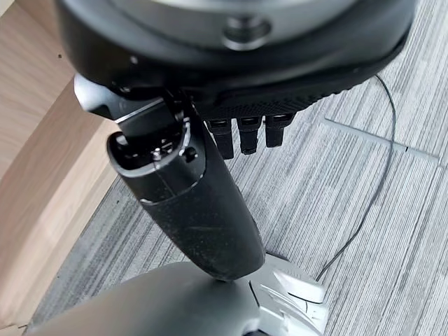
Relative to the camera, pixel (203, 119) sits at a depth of 67 mm.
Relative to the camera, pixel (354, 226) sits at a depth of 526 mm.
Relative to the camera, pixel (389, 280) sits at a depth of 481 mm.
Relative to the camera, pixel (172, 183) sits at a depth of 62 mm.
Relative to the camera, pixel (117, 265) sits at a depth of 625 mm.
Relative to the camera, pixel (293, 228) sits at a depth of 554 mm.
